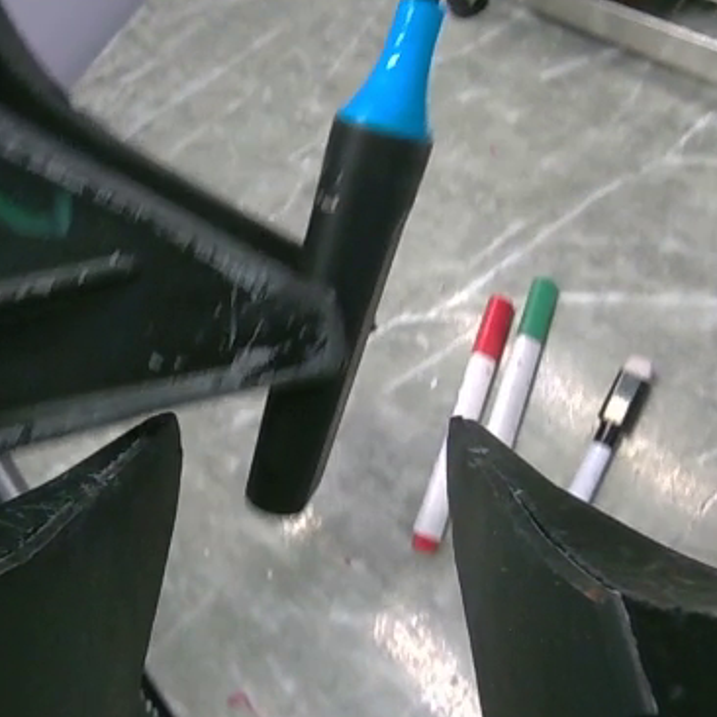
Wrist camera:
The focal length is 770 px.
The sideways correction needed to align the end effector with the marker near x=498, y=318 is 8.0 cm right.
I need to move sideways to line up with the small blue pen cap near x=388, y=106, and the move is 1.4 cm right.
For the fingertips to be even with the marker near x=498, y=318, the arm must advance 16.0 cm.
